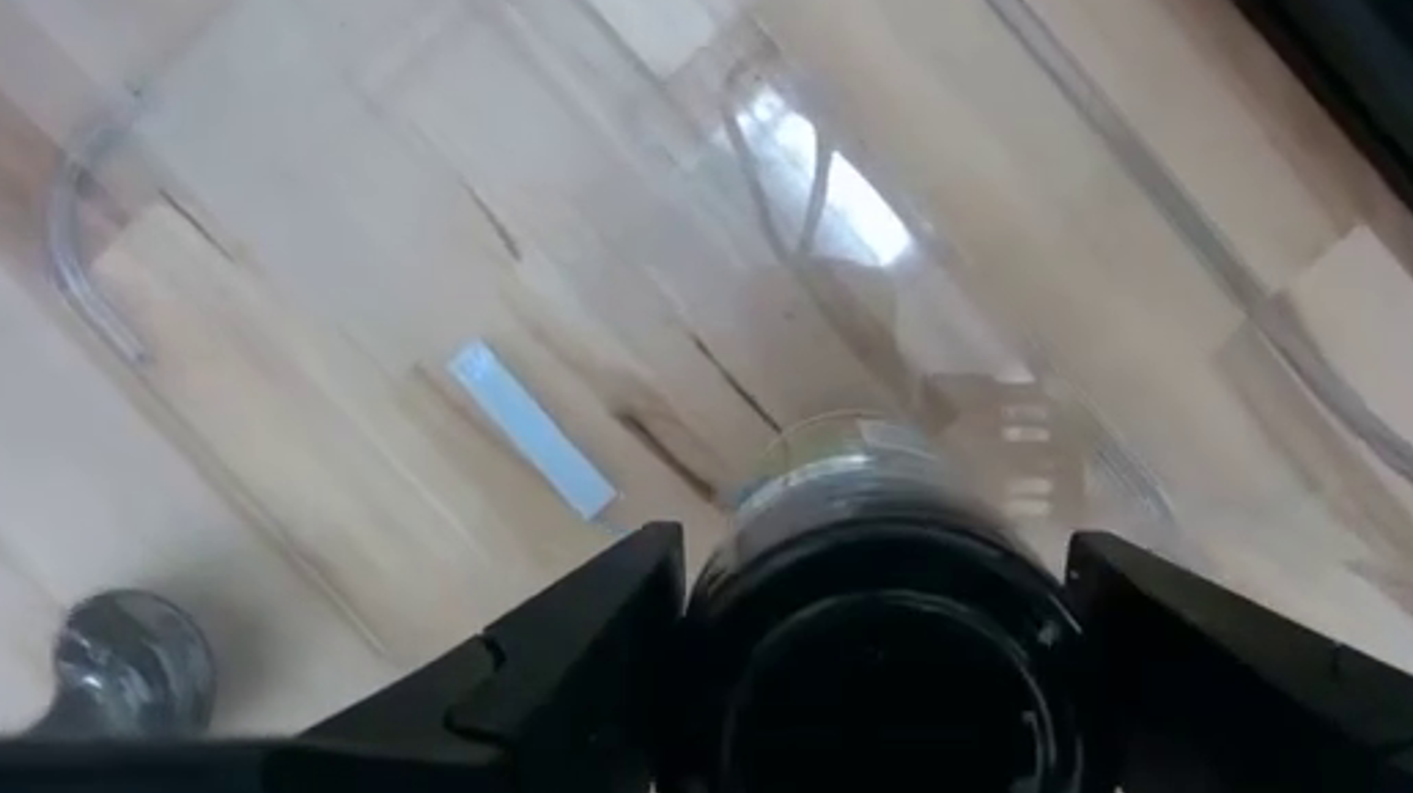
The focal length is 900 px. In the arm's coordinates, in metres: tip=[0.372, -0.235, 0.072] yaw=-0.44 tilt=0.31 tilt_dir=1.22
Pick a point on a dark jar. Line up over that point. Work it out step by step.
Dark jar: pixel (876, 712)
Where the gripper would land: (880, 564)
Offset right in the picture ≈ -0.003 m
Offset up in the picture ≈ -0.006 m
Picture right, in the arm's axes = (cos(yaw), sin(yaw)) = (cos(-0.44), sin(-0.44)) = (0.905, -0.426)
Picture up, in the arm's axes = (-sin(yaw), cos(yaw)) = (0.426, 0.905)
Move = offset right × picture right + offset up × picture up = -0.003 × (0.905, -0.426) + (-0.006) × (0.426, 0.905) = (-0.005, -0.004) m
New position = tip + move = (0.372, -0.235) + (-0.005, -0.004) = (0.367, -0.239) m
Distance to move = √((-0.005)² + (-0.004)²) = 0.006 m
Lined up before moving (within 0.02 m)? 0.006 < 0.02, so yes
